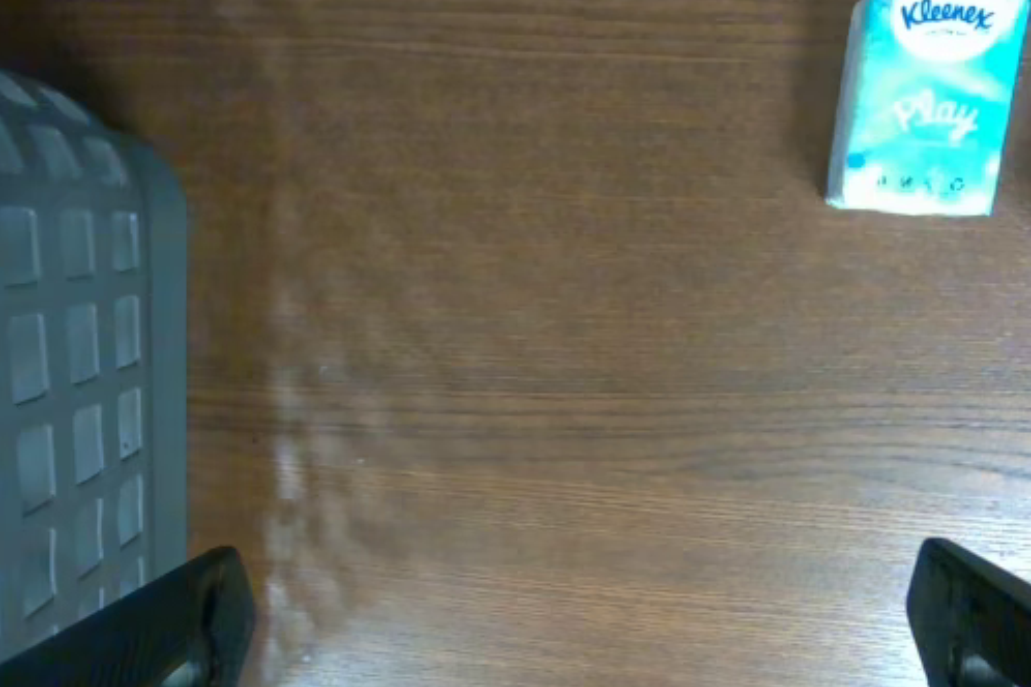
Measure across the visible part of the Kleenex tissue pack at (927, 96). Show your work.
Real size ≈ 5.5 cm
Edge pixels: (843, 84), (1009, 109)
Apparent size = √((1009 − 843)² + (109 − 84)²) = 168 px
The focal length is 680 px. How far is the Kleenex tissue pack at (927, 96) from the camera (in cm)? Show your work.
Distance from the camera = focal length × real size / apparent size = 680 × 5.5 / 168 = 22.3 cm
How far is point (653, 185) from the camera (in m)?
0.27
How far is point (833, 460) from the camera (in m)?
0.28
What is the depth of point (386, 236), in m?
0.29
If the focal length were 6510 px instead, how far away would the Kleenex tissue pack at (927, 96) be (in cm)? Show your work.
Distance from the camera = focal length × real size / apparent size = 6510 × 5.5 / 168 = 213.1 cm
